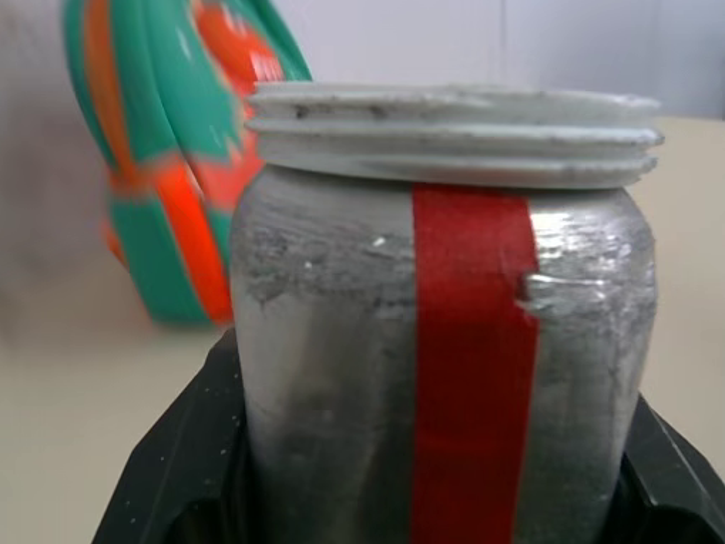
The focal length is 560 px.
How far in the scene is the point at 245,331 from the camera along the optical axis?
6.0 centimetres

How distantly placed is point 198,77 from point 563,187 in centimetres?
35.5

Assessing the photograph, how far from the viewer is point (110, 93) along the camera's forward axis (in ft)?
1.15

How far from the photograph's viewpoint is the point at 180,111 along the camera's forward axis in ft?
1.17

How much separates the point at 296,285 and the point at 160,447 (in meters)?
0.02

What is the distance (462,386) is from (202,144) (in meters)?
0.34

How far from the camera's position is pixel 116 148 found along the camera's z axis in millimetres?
363

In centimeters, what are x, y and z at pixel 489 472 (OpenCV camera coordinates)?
(1.3, 2.0, 5.5)

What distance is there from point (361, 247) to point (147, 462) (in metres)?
0.03

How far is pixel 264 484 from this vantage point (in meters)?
0.06

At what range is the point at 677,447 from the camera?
0.207 feet

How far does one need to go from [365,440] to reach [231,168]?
0.34 m

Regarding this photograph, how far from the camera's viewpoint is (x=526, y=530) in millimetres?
56

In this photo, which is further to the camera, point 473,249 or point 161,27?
point 161,27

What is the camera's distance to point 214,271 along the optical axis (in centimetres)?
38.5

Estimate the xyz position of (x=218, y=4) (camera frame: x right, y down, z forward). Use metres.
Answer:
(-0.103, -0.191, 0.407)

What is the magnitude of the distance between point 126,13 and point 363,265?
13.76 inches

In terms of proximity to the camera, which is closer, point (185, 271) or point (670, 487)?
point (670, 487)

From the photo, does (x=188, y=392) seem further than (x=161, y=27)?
No

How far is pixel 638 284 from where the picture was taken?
0.06 metres

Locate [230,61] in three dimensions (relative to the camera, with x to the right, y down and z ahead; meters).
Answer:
(-0.092, -0.147, 0.397)
